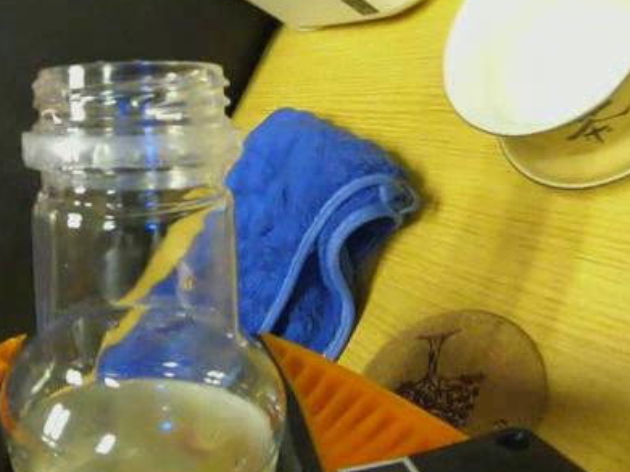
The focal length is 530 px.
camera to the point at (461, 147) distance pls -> 291 mm from the camera.
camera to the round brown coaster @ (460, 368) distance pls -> 235 mm from the camera.
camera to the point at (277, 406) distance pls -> 101 mm from the camera.
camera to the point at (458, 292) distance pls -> 258 mm from the camera.
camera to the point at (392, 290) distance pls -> 290 mm from the camera.
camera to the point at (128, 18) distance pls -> 389 mm from the camera.
